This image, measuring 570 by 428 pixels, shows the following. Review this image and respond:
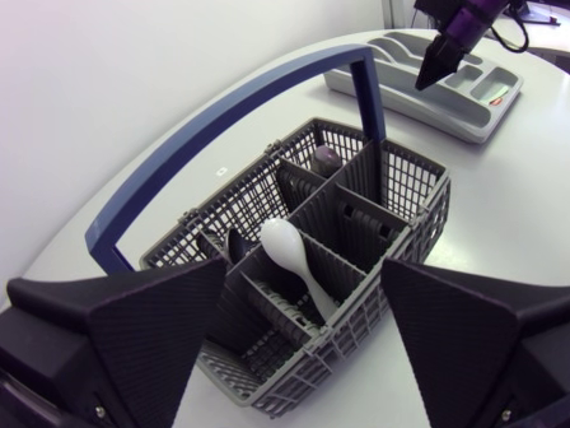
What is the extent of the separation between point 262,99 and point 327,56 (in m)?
0.051

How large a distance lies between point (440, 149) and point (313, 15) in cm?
72.0

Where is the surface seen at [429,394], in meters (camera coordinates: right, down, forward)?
(0.040, 0.053, 0.063)

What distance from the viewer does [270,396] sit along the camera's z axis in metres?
0.144

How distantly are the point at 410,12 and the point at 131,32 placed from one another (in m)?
1.316

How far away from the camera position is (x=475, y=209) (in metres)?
0.292

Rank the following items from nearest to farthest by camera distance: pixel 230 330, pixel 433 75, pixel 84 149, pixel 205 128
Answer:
1. pixel 205 128
2. pixel 230 330
3. pixel 433 75
4. pixel 84 149

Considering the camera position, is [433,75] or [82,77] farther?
[82,77]

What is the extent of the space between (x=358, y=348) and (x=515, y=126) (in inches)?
16.92

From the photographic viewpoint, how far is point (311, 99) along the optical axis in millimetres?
538

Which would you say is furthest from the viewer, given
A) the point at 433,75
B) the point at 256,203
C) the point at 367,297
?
the point at 433,75

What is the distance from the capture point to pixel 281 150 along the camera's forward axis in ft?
0.878

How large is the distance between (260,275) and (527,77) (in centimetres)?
71.4

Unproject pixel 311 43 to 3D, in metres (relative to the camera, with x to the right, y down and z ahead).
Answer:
(0.081, -0.565, 0.841)

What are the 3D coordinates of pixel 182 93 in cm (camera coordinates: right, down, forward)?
(-25.1, -28.4, 62.2)

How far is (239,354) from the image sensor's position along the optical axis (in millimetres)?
250

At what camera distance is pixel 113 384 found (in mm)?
43

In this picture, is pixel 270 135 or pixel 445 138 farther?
pixel 270 135

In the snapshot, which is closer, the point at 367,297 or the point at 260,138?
the point at 367,297

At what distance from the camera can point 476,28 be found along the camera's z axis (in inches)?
9.67

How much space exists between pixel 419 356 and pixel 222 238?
0.204m

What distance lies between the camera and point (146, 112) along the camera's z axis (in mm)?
577

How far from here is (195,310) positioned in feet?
0.273
